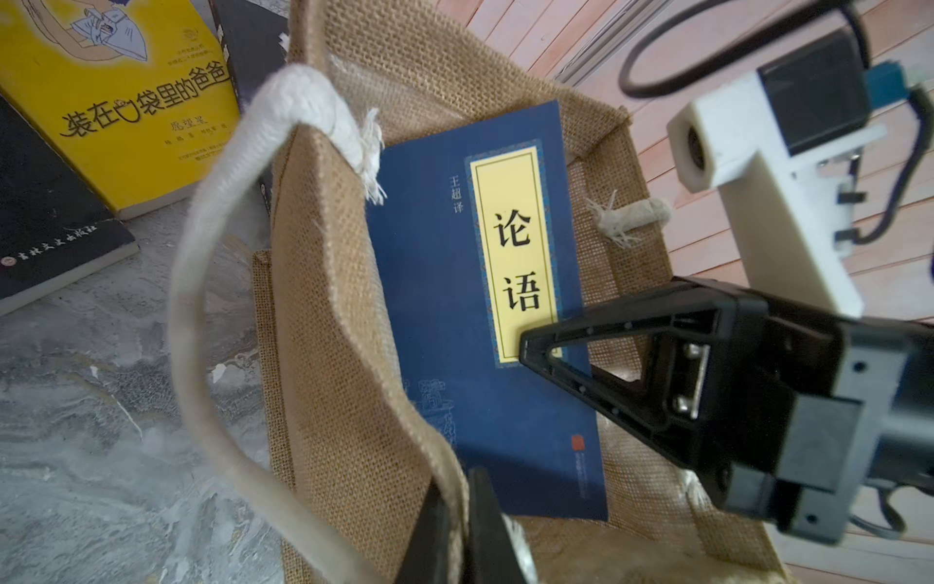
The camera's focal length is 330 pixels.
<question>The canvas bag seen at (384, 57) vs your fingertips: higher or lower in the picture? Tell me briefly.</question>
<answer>In the picture, the canvas bag seen at (384, 57) appears higher than the fingertips.</answer>
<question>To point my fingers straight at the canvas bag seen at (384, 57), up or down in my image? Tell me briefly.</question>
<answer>Up, in its own frame.</answer>
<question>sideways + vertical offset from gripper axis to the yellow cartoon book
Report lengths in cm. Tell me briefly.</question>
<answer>24.2 cm left and 11.6 cm up, then it's aligned.</answer>
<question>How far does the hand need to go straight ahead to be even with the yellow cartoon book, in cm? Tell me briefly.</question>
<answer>20.9 cm or so.</answer>
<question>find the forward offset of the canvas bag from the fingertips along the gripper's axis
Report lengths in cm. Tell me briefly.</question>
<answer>7.8 cm along the approach axis.</answer>
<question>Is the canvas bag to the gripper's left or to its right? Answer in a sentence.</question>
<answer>For the canvas bag, it's left.</answer>
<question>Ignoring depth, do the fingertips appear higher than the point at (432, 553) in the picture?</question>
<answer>Yes.</answer>
